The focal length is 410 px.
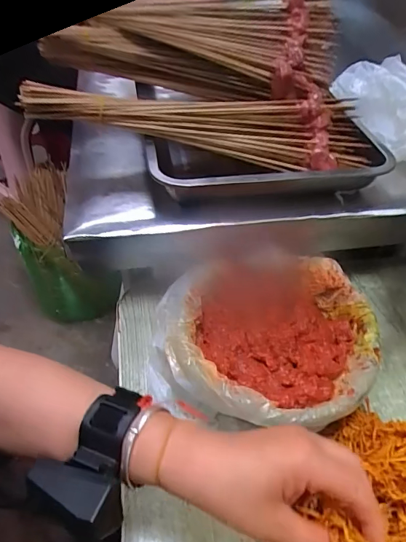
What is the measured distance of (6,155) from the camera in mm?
1278

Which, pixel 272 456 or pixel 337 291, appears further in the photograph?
pixel 337 291

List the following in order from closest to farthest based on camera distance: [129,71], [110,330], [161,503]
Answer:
[161,503] → [129,71] → [110,330]

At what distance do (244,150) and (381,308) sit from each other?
0.275 metres

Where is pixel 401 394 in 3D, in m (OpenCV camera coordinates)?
(0.224, 0.139, 0.458)

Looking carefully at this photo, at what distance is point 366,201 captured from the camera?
21.67 inches

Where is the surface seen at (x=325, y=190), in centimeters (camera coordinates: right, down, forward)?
(15.0, -9.8, 49.6)

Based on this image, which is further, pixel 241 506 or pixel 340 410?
pixel 340 410

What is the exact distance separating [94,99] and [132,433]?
37.2 cm

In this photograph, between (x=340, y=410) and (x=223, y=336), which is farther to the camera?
(x=223, y=336)

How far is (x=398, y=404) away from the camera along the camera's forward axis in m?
0.447

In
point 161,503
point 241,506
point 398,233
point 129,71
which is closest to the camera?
point 241,506

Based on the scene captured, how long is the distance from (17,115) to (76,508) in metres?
1.139

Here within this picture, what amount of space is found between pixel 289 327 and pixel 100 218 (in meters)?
0.247

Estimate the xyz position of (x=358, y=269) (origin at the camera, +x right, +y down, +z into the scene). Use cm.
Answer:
(23.1, -0.2, 60.5)

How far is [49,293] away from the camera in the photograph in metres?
1.113

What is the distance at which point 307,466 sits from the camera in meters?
0.262

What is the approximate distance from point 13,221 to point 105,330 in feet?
1.233

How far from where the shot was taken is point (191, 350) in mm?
406

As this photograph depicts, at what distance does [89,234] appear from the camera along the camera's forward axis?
0.447 m

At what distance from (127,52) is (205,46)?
0.360 ft

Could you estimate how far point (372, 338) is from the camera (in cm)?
42.9

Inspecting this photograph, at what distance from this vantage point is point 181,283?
1.557 ft
